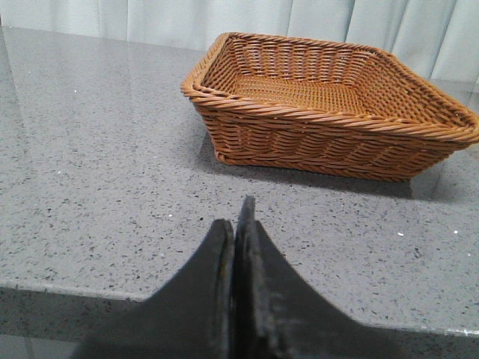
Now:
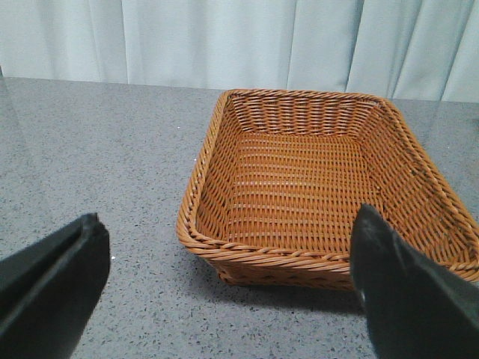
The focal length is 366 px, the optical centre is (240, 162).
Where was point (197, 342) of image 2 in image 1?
[196, 196]
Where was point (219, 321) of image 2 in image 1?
[218, 185]
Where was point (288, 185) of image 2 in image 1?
hidden
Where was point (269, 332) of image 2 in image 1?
[267, 195]
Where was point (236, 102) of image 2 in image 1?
[237, 44]
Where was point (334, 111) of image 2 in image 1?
[332, 60]
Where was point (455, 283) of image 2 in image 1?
on the gripper
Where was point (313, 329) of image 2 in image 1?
[312, 197]
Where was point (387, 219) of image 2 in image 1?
hidden
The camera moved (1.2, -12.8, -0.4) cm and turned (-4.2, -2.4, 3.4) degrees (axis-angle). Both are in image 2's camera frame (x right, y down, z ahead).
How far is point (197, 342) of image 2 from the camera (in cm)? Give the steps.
In image 1: (196, 196)
Lens distortion: small
Without the rotation = (196, 196) rotated by (4.2, 2.4, -3.4) degrees = (213, 171)
Disparity in y = 171 − 342 = -171 px
Pixels from centre = 171 − 162 = 9 px
Depth = (focal length × move down − pixels from centre × move ahead) ÷ disparity = (366 × (-12.8) − 9 × (-0.4)) ÷ (-171) = (-4684.8 − (-3.6)) ÷ (-171) = -4681.2 ÷ (-171) = 27.4 cm
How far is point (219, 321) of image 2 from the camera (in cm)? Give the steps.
In image 1: (218, 185)
Lens distortion: small
Without the rotation = (218, 185) rotated by (4.2, 2.4, -3.4) degrees = (234, 159)
Disparity in y = 159 − 321 = -162 px
Pixels from centre = 159 − 162 = -3 px
Depth = (focal length × move down − pixels from centre × move ahead) ÷ disparity = (366 × (-12.8) − (-3) × (-0.4)) ÷ (-162) = (-4684.8 − 1.2) ÷ (-162) = -4686 ÷ (-162) = 28.9 cm
